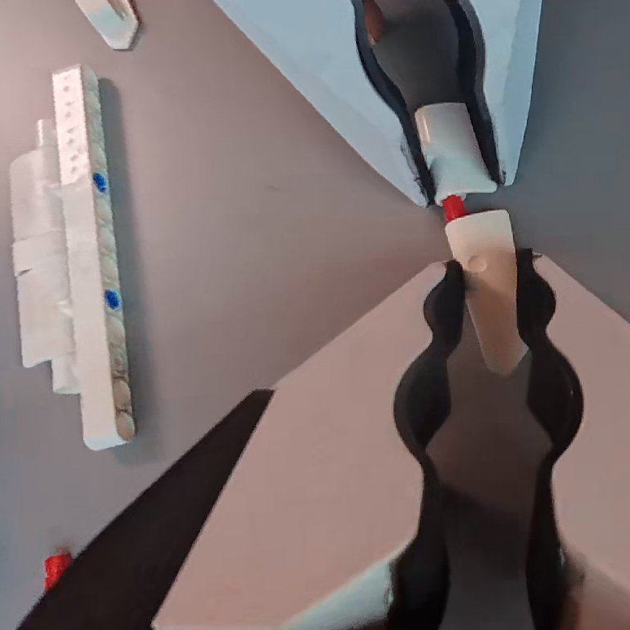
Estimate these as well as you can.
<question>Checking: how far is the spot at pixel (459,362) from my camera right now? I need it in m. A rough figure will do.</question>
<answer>0.15 m</answer>
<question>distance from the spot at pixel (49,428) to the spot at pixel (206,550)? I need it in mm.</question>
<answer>116 mm</answer>
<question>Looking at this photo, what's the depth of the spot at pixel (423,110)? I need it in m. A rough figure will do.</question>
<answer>0.16 m</answer>
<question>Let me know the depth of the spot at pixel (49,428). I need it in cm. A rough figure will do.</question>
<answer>18 cm</answer>
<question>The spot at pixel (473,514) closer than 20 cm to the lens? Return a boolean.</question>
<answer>true</answer>
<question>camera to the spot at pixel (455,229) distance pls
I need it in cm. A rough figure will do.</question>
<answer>15 cm</answer>
